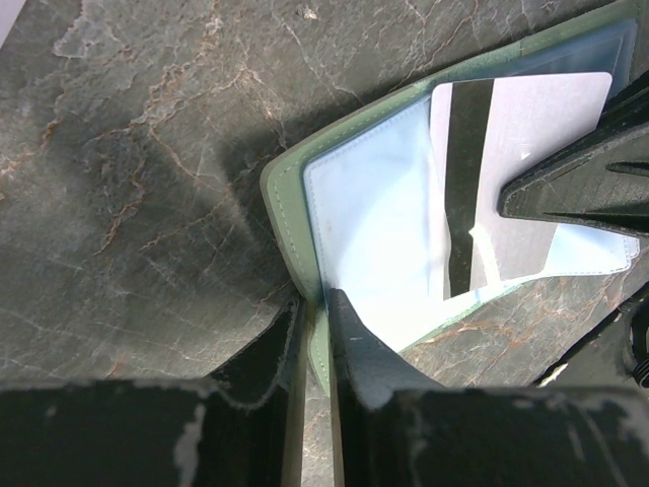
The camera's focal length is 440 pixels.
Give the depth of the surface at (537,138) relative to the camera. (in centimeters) About 14.6cm.
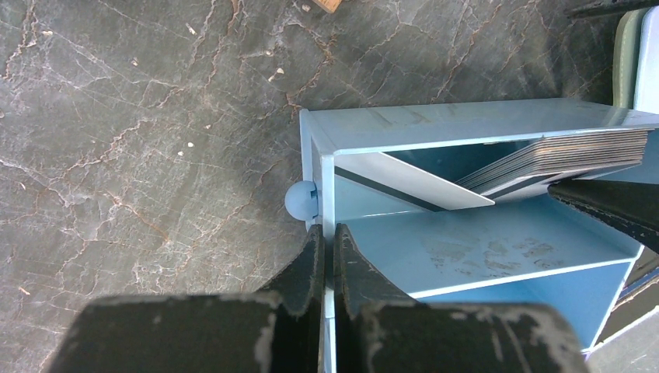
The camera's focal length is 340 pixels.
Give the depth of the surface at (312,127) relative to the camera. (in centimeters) About 14.5cm.
